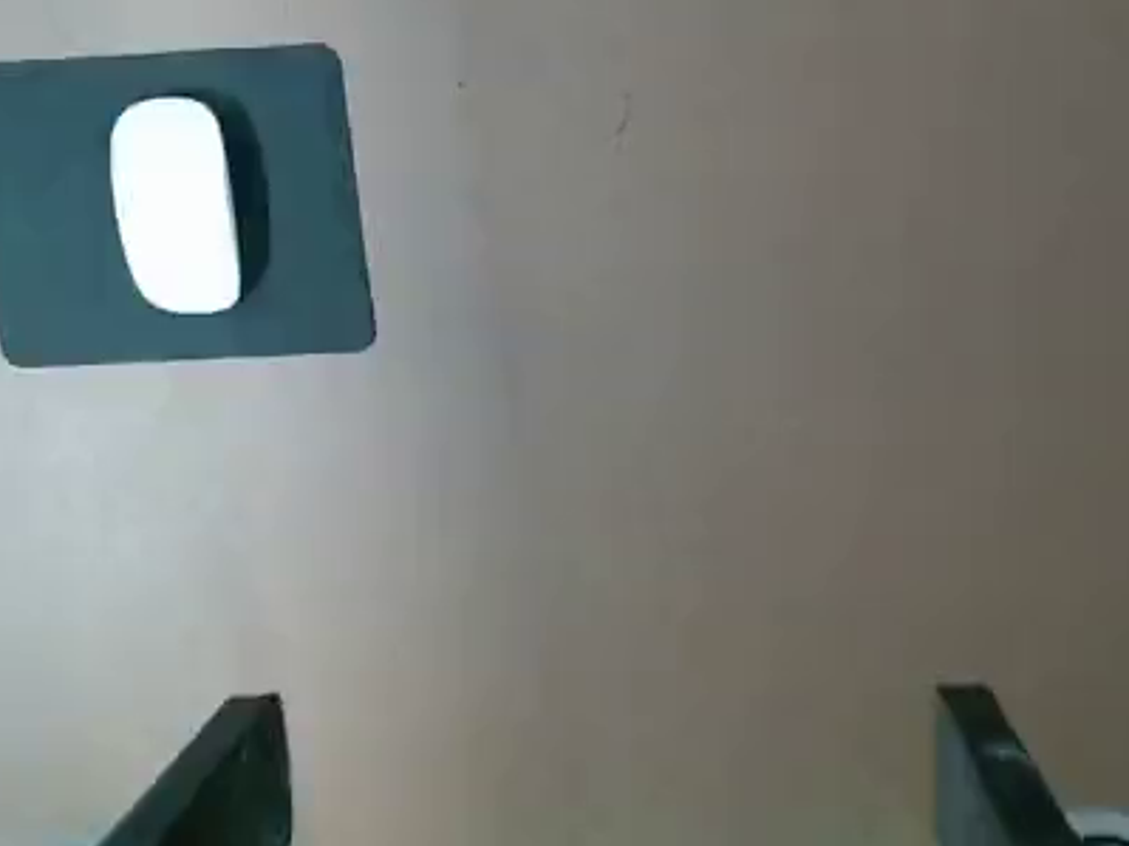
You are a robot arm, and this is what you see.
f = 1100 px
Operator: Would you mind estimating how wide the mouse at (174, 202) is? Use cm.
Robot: 6 cm.
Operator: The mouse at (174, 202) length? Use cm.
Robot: 11 cm.
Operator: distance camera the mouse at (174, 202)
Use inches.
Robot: 22 in.
